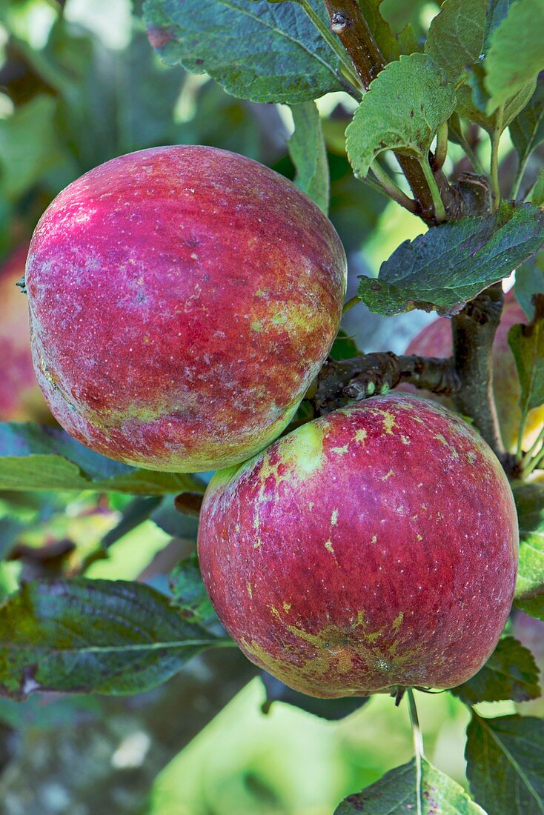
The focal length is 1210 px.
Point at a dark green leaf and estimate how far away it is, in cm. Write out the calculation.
Pixel: (405, 795)
Opposite edges: (335, 809), (468, 795)
Apparent size = sqrt((468 - 335)^2 + (809 - 795)^2) = 134 px
Real size ≈ 3.7 cm
Depth = focal length * real size / apparent size = 1210 * 3.7 / 134 = 33.4 cm
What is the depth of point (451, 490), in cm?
29.0
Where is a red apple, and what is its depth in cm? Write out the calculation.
Pixel: (180, 306)
Opposite edges: (104, 453), (256, 164)
Apparent size = sqrt((256 - 104)^2 + (453 - 164)^2) = 327 px
Real size ≈ 7.7 cm
Depth = focal length * real size / apparent size = 1210 * 7.7 / 327 = 28.5 cm
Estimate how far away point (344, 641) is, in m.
0.293
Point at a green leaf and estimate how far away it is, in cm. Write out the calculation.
Pixel: (399, 112)
Opposite edges: (352, 166), (440, 68)
Apparent size = sqrt((440 - 352)^2 + (166 - 68)^2) = 132 px
Real size ≈ 3.0 cm
Depth = focal length * real size / apparent size = 1210 * 3.0 / 132 = 27.5 cm
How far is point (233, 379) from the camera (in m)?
0.285
